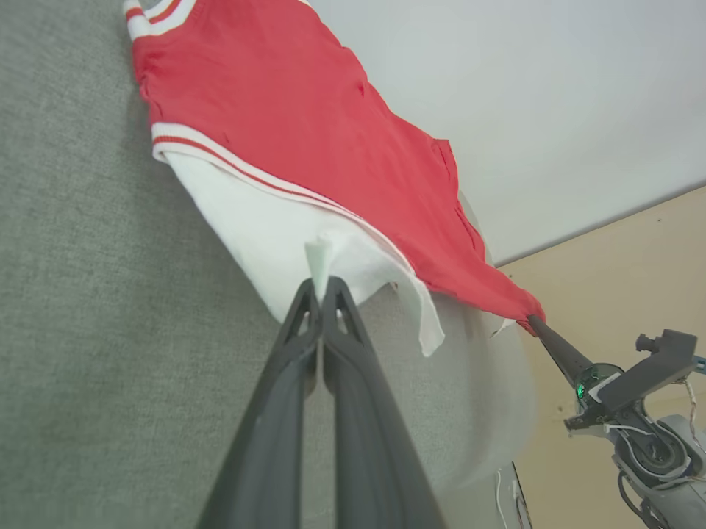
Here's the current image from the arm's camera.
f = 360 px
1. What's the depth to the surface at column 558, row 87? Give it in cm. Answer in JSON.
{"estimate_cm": 78.1}
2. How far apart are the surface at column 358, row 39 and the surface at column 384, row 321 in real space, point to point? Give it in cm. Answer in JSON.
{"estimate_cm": 50.9}
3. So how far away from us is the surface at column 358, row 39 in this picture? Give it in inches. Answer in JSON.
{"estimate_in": 23.7}
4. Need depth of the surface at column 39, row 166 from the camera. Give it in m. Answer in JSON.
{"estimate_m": 0.128}
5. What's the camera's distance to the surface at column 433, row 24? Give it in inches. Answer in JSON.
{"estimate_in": 24.1}
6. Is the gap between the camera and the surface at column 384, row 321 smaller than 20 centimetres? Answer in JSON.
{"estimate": false}
